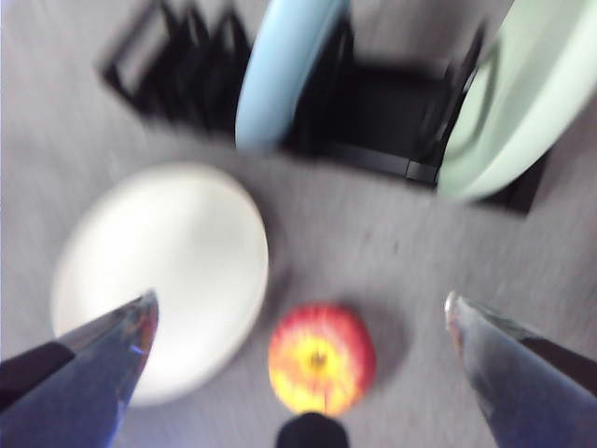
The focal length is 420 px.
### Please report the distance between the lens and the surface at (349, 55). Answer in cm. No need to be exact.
39 cm

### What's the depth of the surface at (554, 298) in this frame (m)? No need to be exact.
0.29 m

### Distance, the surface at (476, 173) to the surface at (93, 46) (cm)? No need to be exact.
54 cm

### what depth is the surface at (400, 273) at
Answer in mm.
326 mm

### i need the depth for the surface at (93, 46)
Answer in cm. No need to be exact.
56 cm

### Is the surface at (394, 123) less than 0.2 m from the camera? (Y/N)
N

